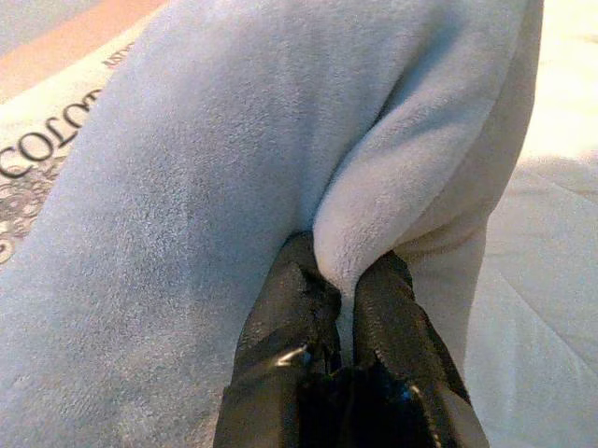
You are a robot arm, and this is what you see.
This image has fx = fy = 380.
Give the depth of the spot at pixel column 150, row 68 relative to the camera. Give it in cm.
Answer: 9.2
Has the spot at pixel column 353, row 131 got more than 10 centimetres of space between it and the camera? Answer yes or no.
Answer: No
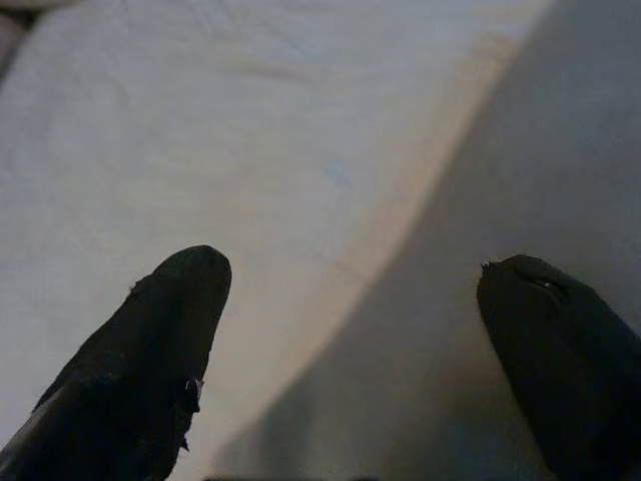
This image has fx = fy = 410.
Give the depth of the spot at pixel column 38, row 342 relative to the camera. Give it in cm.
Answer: 32.8
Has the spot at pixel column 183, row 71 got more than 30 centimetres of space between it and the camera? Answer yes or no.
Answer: Yes
